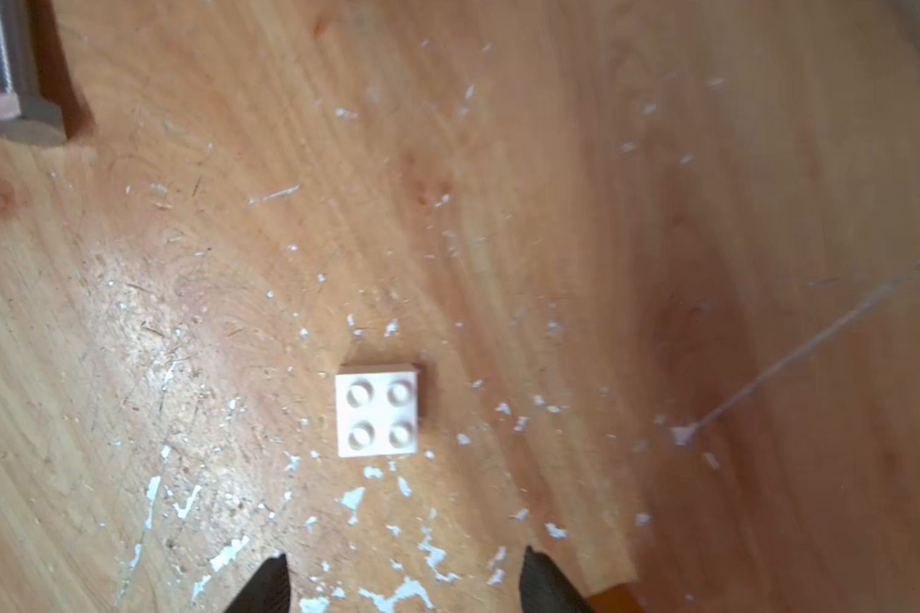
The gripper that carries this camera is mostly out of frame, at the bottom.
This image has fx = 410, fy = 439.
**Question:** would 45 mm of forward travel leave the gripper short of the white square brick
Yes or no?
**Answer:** Yes

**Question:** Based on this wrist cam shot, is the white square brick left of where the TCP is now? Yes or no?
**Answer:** Yes

